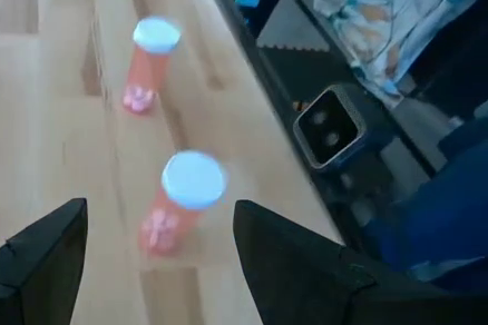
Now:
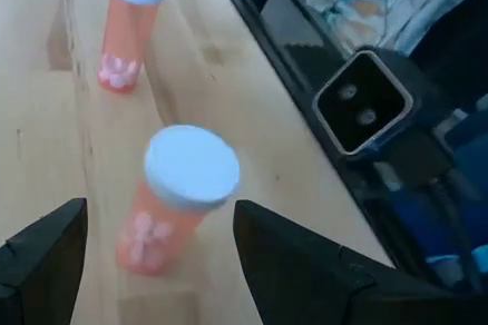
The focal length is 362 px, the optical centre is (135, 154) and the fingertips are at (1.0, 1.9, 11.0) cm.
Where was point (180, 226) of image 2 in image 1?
[184, 219]
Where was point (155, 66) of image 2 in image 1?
[167, 93]
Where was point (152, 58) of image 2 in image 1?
[165, 88]
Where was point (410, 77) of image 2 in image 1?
[365, 109]
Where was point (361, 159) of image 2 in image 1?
[327, 172]
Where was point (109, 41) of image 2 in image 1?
[133, 76]
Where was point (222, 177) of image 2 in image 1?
[213, 186]
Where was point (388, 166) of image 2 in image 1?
[347, 177]
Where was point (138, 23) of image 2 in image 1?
[155, 67]
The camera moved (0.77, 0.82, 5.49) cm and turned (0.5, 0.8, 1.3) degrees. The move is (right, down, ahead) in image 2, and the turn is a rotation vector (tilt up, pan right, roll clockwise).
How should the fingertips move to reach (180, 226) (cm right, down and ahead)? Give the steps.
In image 1: (184, 219)
Lens distortion: small
With the camera's turn undone = (184, 219) rotated by (-0.5, -0.8, -1.3) degrees = (180, 221)
Disparity in y = 221 - 226 = -5 px, too small to triangulate
Estimated depth: about 11.1 cm
Right of the camera = (x - centre x) * depth / focal length = (180 - 135) * 11.1 / 362 = 1.4 cm
Down from the camera = (y - centre y) * depth / focal length = (226 - 154) * 11.1 / 362 = 2.2 cm
Offset = (right, down, depth) - fingertips = (1.4, 2.2, 11.1) - (1.0, 1.9, 11.0) = (0.4, 0.3, 0.1) cm
Would the fingertips close on that exact spot? yes
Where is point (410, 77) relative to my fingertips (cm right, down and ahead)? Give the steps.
In image 1: (365, 109)
Lens distortion: small
With the camera's turn undone = (365, 109) rotated by (-0.5, -0.8, -1.3) degrees = (357, 107)
Disparity in x = 357 - 410 = -53 px
Pixels from centre = 357 - 135 = 222 px
Depth = (focal length * move right - pixels from centre * move ahead) / disparity = (362 * 0.77 - 222 * 5.49) / (-53) = (278.74 - 1218.78) / (-53) = -940.04 / (-53) = 17.7 cm
Right of the camera: about 13.6 cm
Down from the camera: about -3.8 cm
Offset = (right, down, depth) - fingertips = (13.6, -3.8, 17.7) - (1.0, 1.9, 11.0) = (12.6, -5.7, 6.7) cm
Would the fingertips close on that exact spot? no
